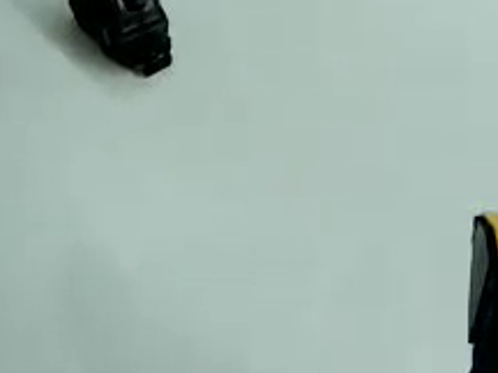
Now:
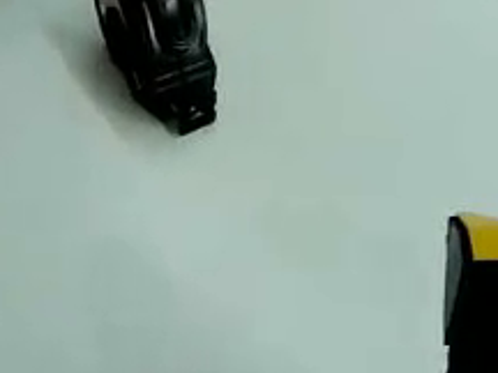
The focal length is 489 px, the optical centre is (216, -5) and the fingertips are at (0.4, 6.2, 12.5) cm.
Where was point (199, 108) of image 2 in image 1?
[159, 52]
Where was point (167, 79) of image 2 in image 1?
[131, 30]
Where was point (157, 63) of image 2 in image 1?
[123, 18]
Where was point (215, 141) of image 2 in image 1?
[174, 78]
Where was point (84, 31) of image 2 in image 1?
[53, 8]
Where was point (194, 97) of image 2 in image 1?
[154, 44]
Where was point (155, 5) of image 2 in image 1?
out of view
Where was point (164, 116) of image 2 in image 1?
[130, 63]
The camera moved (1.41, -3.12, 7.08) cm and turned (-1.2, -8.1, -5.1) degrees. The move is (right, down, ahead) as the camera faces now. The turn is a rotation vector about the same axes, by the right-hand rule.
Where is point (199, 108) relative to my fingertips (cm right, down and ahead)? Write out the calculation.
Match in image 1: (159, 52)
Lens distortion: small
With the camera's turn undone = (159, 52) rotated by (1.2, 8.1, 5.1) degrees = (224, 39)
Disparity in y = 39 − 108 = -69 px
Pixels from centre = 39 − (-5) = 44 px
Depth = (focal length × move down − pixels from centre × move ahead) ÷ disparity = (489 × (-3.12) − 44 × 7.08) ÷ (-69) = (-1525.68 − 311.52) ÷ (-69) = -1837.2 ÷ (-69) = 26.6 cm
Right of the camera = (x − centre x) × depth ÷ focal length = (199 − 216) × 26.6 ÷ 489 = -0.9 cm
Down from the camera = (y − centre y) × depth ÷ focal length = (108 − (-5)) × 26.6 ÷ 489 = 6.1 cm
Offset = (right, down, depth) − fingertips = (-0.9, 6.1, 26.6) − (0.4, 6.2, 12.5) = (-1.3, -0.1, 14.1) cm
Would the fingertips close on that exact spot? no
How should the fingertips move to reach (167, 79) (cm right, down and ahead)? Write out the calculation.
Match in image 1: (131, 30)
Lens distortion: small
With the camera's turn undone = (131, 30) rotated by (1.2, 8.1, 5.1) degrees = (199, 15)
Disparity in y = 15 − 79 = -64 px
Pixels from centre = 15 − (-5) = 20 px
Depth = (focal length × move down − pixels from centre × move ahead) ÷ disparity = (489 × (-3.12) − 20 × 7.08) ÷ (-64) = (-1525.68 − 141.6) ÷ (-64) = -1667.28 ÷ (-64) = 26.1 cm
Right of the camera = (x − centre x) × depth ÷ focal length = (167 − 216) × 26.1 ÷ 489 = -2.6 cm
Down from the camera = (y − centre y) × depth ÷ focal length = (79 − (-5)) × 26.1 ÷ 489 = 4.5 cm
Offset = (right, down, depth) − fingertips = (-2.6, 4.5, 26.1) − (0.4, 6.2, 12.5) = (-3.0, -1.7, 13.6) cm
Would the fingertips close on that exact spot? no
